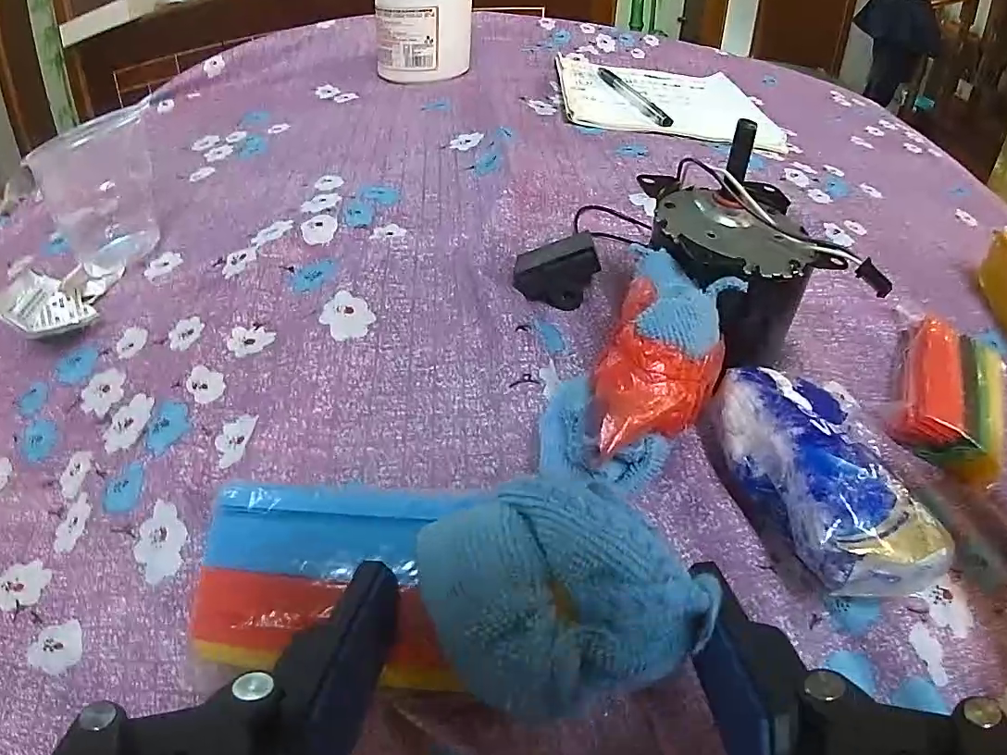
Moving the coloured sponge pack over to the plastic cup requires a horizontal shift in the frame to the left.
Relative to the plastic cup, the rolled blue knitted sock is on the right in the image.
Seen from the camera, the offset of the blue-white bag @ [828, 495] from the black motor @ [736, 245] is 0.011 metres to the right, 0.074 metres down and 0.036 metres back.
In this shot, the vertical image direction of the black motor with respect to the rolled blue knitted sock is up.
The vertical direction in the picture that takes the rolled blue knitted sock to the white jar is up.
